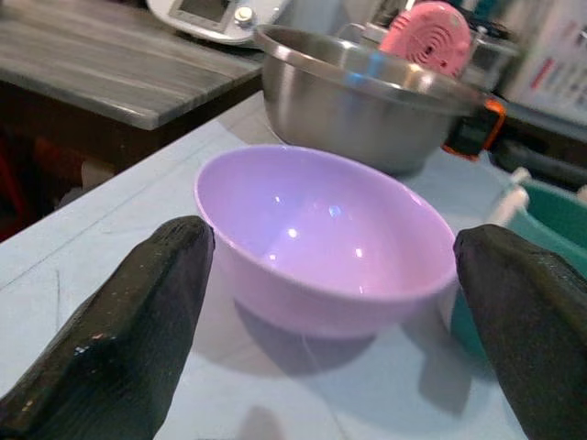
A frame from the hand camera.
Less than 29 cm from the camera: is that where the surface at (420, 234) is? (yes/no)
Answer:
yes
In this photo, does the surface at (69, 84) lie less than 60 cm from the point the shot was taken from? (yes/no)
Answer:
yes
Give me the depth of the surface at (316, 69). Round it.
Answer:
approximately 33 cm
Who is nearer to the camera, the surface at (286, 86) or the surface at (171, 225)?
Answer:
the surface at (171, 225)
